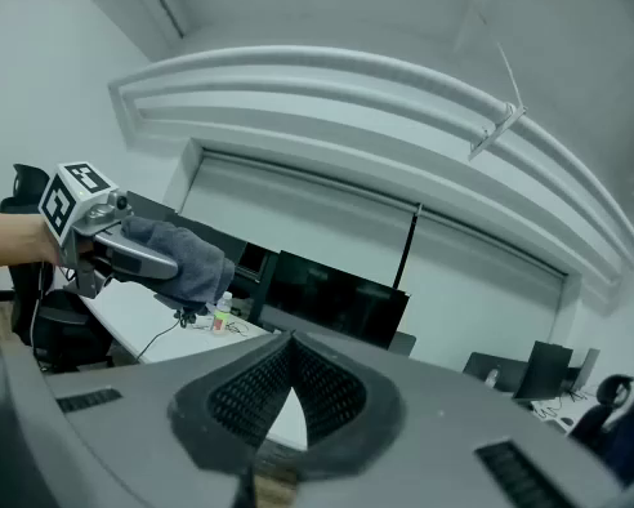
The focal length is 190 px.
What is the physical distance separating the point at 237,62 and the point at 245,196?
0.878m

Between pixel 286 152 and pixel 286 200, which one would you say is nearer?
pixel 286 152

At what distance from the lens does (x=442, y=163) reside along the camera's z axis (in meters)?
1.004

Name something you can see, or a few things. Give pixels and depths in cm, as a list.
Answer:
- small bottle (222, 315): 76.0 cm

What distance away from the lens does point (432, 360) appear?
121.6cm

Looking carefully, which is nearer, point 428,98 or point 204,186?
point 428,98

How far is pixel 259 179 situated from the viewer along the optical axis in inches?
52.71

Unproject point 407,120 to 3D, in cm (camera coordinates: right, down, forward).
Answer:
(49.9, -69.0, 85.7)

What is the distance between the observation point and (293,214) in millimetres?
1313

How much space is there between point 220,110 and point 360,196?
3.863ft

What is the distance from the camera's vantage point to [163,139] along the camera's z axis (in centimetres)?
119.2

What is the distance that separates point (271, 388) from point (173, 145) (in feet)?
6.003

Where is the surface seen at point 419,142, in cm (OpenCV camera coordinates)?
(59.6, -61.5, 94.7)

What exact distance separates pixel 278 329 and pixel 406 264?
0.899 m

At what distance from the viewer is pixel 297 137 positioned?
44.79 inches

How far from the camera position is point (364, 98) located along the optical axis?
77.1cm

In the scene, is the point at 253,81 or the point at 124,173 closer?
the point at 253,81

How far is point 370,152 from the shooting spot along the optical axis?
111.8 centimetres
